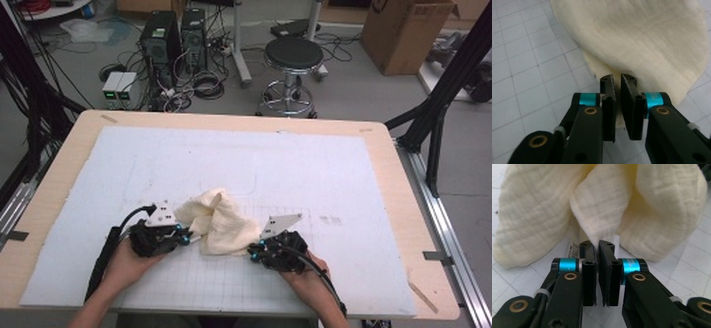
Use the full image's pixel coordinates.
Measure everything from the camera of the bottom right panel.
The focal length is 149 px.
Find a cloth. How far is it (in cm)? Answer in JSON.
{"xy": [600, 208], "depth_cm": 9.2}
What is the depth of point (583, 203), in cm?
9.0
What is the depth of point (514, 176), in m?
0.086
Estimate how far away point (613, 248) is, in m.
0.091
